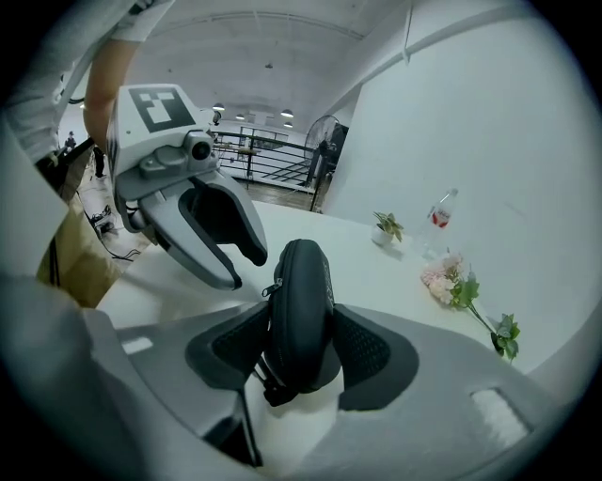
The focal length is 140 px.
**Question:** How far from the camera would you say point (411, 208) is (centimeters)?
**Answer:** 66.3 centimeters.

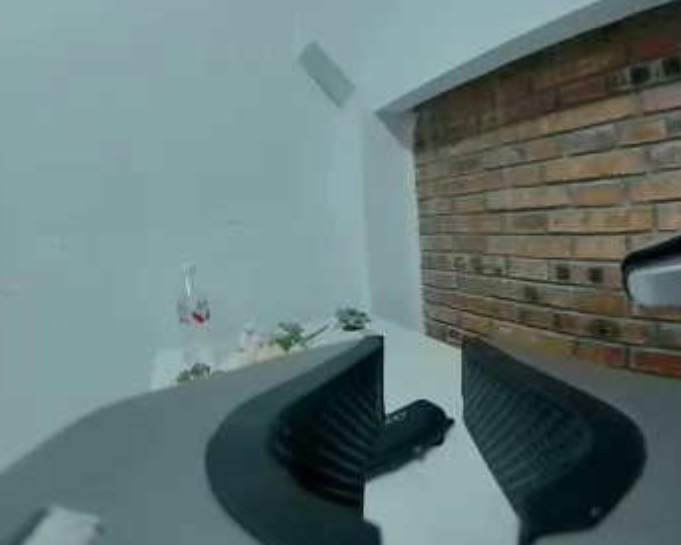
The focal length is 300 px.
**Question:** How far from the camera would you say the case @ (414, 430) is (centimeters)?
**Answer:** 35.2 centimeters.

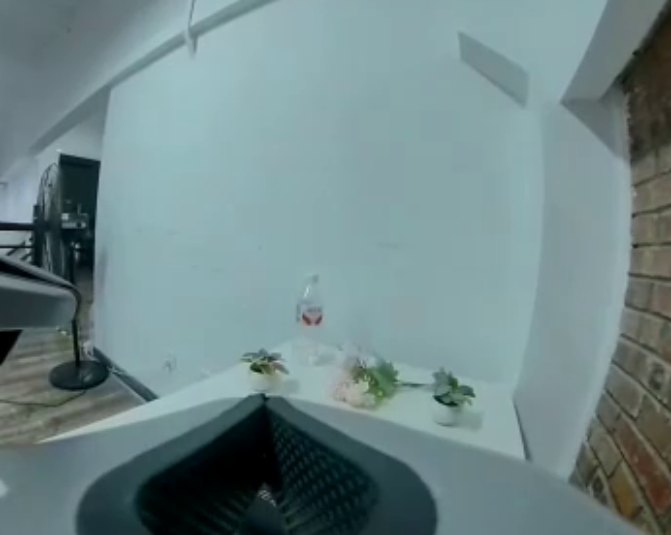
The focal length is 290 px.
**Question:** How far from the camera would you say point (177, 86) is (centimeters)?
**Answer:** 121.2 centimeters.

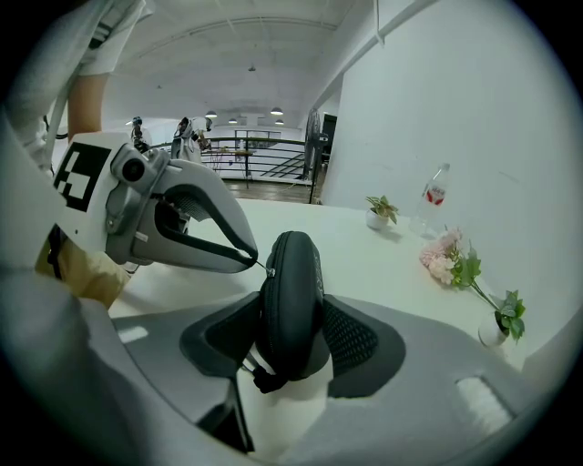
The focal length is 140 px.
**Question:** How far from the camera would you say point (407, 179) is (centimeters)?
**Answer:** 60.2 centimeters.

